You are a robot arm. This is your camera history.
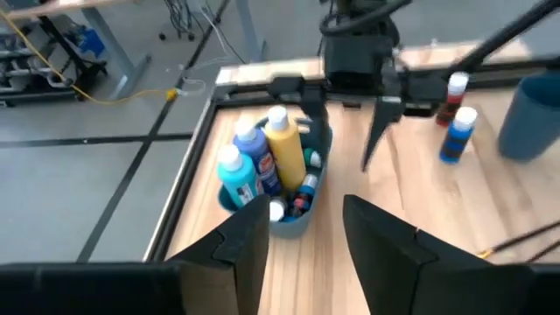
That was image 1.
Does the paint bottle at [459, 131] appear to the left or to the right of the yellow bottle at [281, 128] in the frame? right
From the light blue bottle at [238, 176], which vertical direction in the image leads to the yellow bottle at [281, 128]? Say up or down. up
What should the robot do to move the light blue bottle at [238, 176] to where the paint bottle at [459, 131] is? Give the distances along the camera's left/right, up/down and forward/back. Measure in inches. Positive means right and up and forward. (13.2, 2.6, 2.4)
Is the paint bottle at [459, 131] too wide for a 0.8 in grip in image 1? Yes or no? Yes
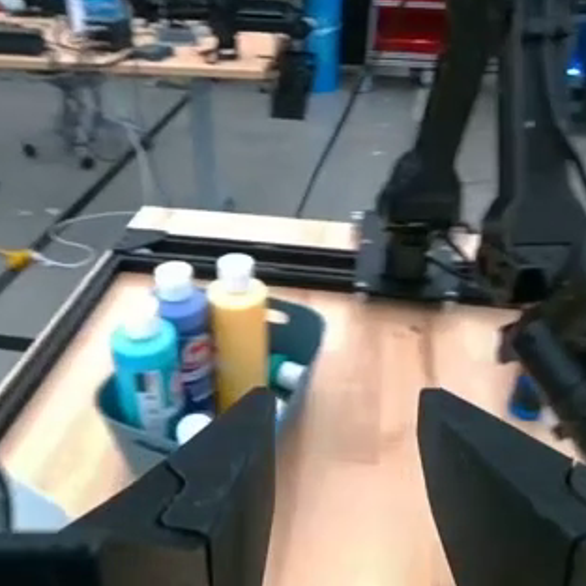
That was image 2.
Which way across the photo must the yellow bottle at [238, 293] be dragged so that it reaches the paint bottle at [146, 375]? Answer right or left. left
